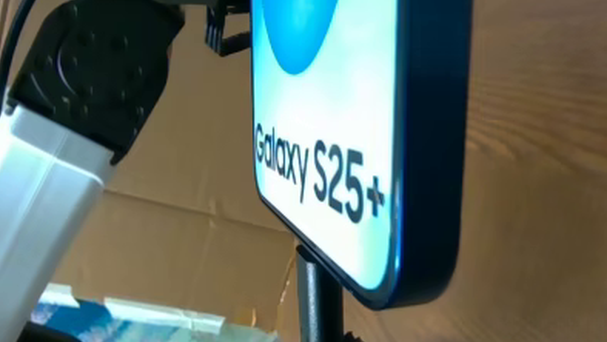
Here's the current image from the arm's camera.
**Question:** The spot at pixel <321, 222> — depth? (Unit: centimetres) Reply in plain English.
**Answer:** That's 7.7 centimeters.

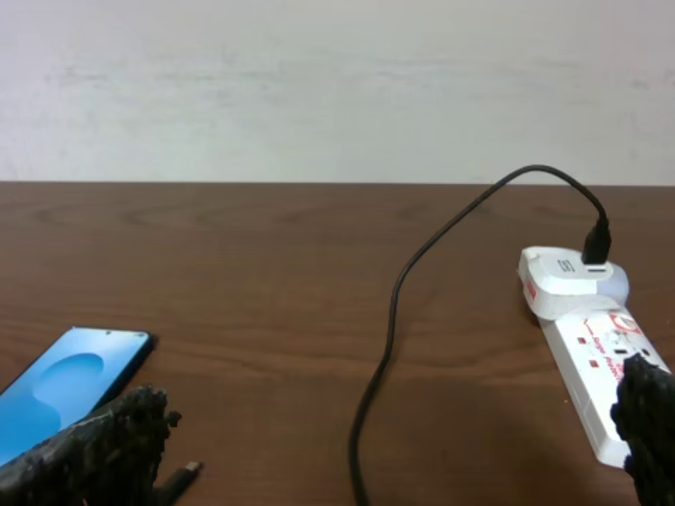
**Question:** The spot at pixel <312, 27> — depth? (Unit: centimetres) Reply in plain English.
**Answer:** That's 53.4 centimeters.

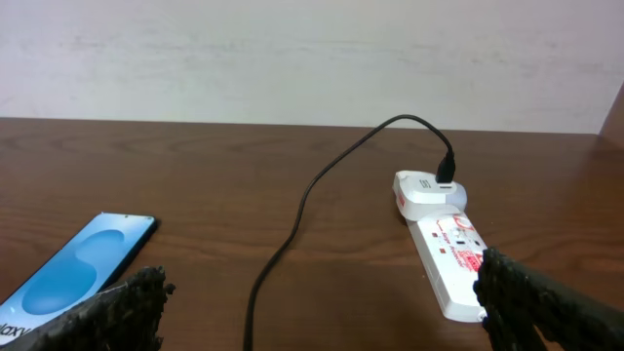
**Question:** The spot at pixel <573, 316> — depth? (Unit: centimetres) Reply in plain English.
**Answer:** That's 6.1 centimeters.

